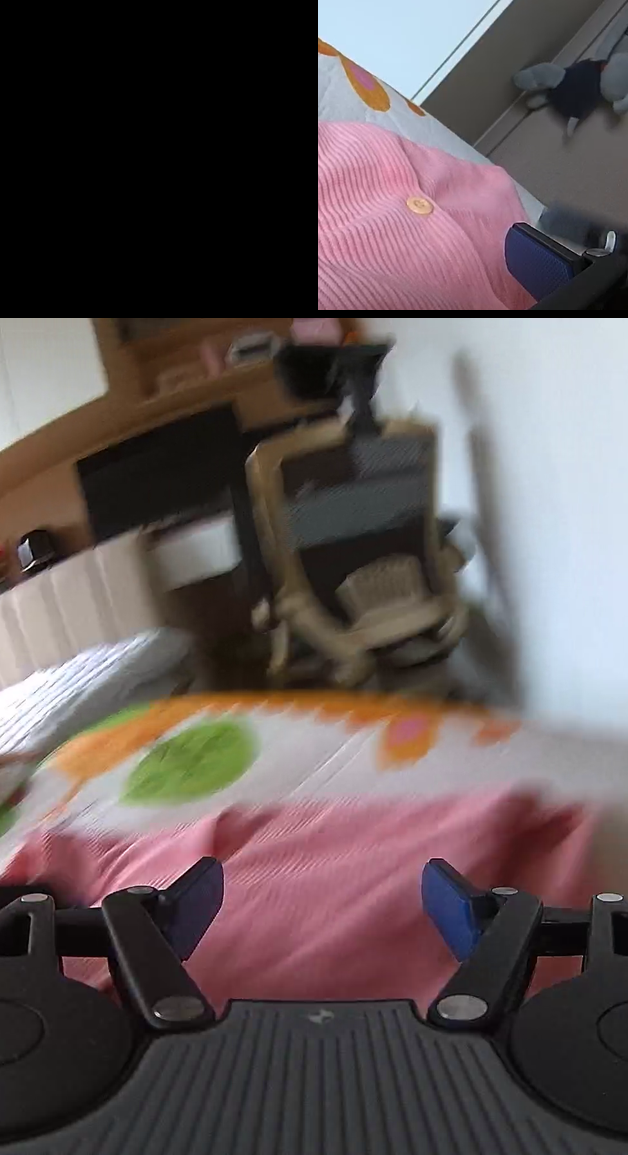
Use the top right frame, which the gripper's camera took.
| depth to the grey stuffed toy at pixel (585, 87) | 41.8 inches |
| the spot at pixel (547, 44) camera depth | 41.8 inches |
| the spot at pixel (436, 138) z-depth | 15.1 inches |
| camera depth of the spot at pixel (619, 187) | 45.3 inches |
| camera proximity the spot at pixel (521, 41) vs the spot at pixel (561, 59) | The spot at pixel (521, 41) |
